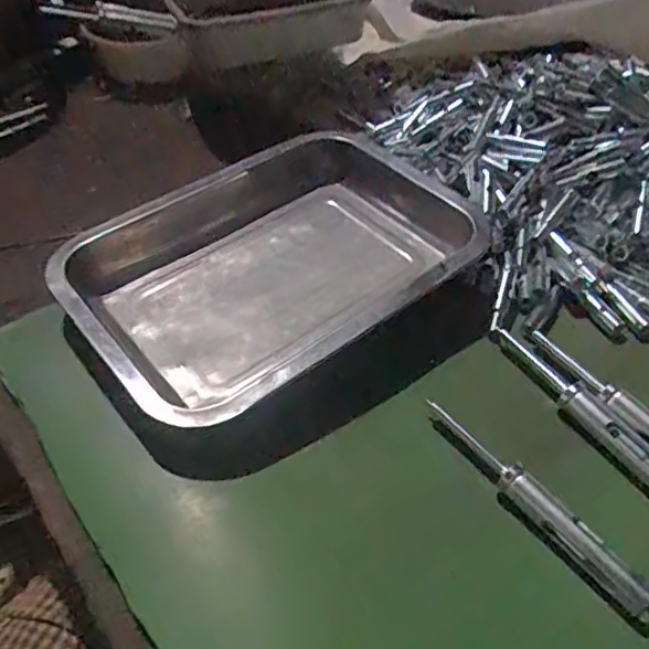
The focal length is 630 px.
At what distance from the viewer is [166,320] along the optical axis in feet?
1.387

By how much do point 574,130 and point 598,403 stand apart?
0.722ft

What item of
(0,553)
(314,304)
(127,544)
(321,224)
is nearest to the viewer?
(314,304)

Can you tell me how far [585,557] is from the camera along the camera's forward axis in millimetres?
305

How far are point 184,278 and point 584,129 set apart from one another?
31.4cm

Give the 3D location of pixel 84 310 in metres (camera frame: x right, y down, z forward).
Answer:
(-0.144, -0.008, 0.380)

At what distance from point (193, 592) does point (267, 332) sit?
0.292 metres

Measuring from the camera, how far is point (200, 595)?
567 millimetres

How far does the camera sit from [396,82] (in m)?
0.598

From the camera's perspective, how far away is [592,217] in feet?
1.465

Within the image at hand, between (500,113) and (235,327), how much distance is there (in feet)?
0.894

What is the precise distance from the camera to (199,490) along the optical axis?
53.7 cm

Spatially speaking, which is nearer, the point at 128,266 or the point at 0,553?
the point at 128,266

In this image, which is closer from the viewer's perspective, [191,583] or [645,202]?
[645,202]

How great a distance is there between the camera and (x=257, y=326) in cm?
41.8

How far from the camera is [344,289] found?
0.437 metres

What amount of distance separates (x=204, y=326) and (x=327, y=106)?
0.296 meters

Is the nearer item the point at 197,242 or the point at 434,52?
the point at 197,242

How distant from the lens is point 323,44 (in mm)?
574

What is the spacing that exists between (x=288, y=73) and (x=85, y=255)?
0.898 ft

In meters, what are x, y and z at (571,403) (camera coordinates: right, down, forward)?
(0.144, 0.046, 0.362)

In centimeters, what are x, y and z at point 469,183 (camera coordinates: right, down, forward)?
(10.8, -10.5, 46.8)

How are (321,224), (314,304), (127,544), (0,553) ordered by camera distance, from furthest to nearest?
(0,553) → (127,544) → (321,224) → (314,304)
